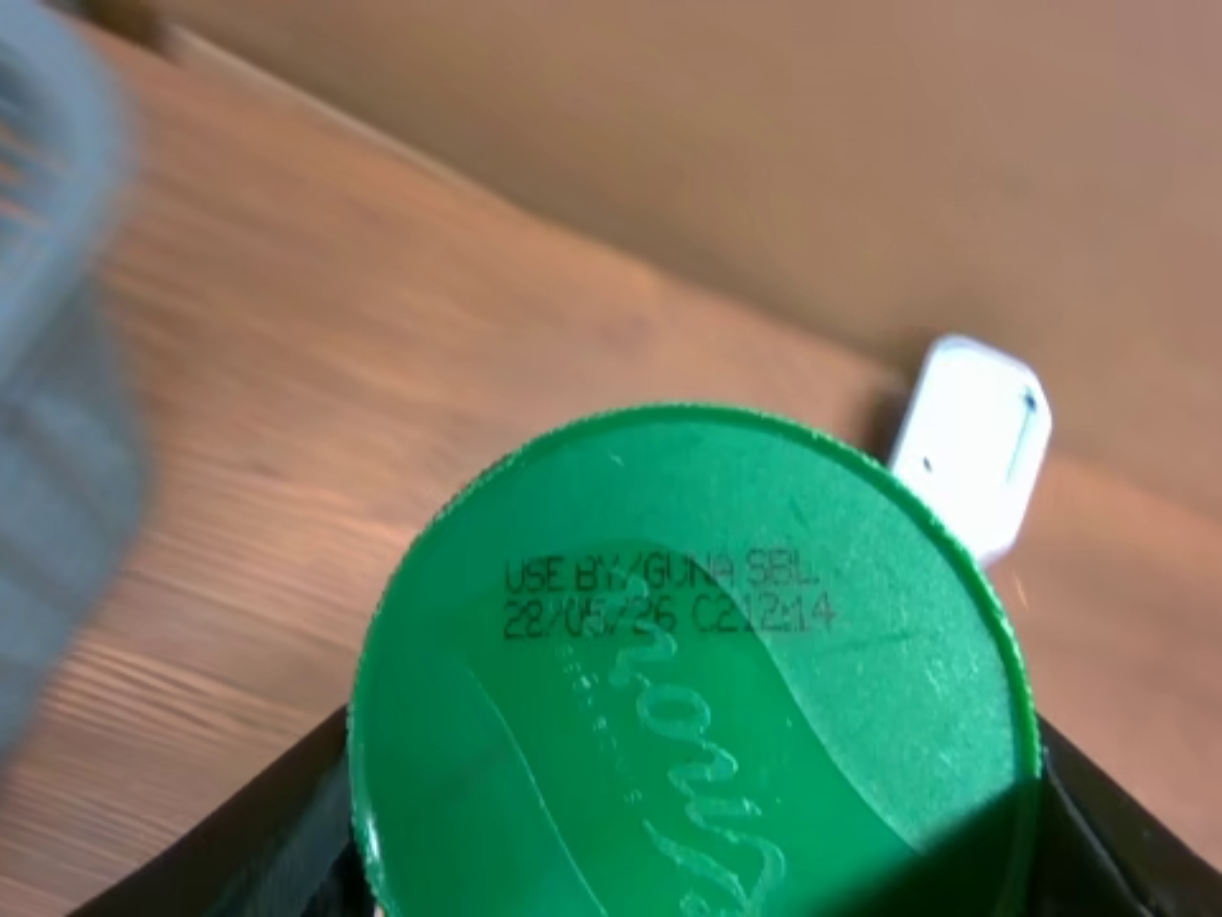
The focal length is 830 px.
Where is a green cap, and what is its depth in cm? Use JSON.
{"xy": [693, 717], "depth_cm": 7.2}
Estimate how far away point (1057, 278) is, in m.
0.536
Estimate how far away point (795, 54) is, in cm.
46.7
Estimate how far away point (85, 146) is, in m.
0.228
